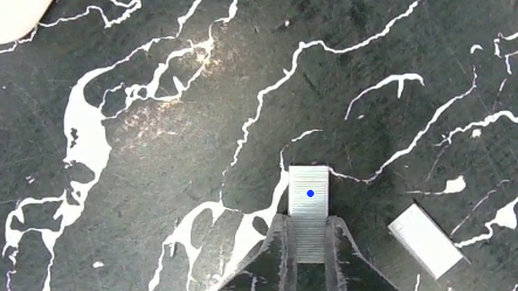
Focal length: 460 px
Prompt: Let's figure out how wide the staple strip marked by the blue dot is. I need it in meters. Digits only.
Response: 0.013

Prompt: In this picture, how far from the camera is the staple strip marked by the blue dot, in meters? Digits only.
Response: 0.151

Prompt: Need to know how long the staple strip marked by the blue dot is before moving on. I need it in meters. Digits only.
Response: 0.032

